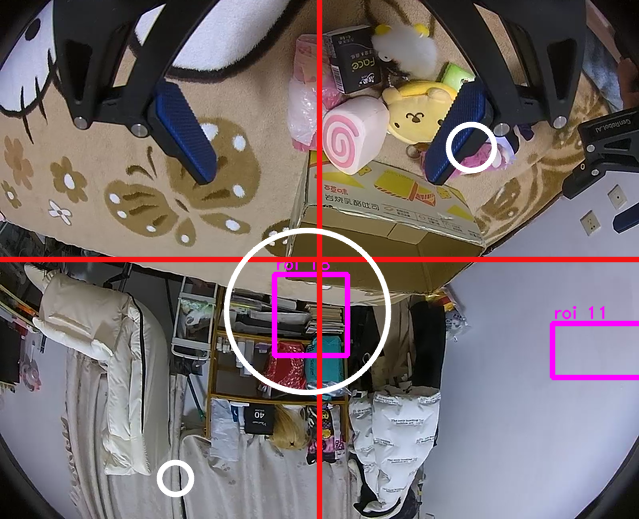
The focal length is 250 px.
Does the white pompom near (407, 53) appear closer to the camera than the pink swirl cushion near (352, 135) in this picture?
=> yes
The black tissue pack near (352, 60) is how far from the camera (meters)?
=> approx. 0.165 meters
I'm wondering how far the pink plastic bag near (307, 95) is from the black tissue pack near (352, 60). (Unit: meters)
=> approx. 0.060 meters
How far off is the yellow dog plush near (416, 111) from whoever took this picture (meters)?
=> approx. 0.189 meters
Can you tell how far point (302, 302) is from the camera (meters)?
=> approx. 1.337 meters
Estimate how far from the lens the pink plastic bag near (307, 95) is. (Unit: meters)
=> approx. 0.208 meters
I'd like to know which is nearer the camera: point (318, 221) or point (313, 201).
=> point (313, 201)
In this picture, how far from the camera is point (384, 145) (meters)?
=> approx. 0.282 meters
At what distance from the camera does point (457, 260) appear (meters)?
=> approx. 0.324 meters
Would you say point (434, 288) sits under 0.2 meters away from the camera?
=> no
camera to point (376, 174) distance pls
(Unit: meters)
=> approx. 0.279 meters
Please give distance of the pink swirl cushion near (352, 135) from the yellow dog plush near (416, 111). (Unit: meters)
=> approx. 0.067 meters
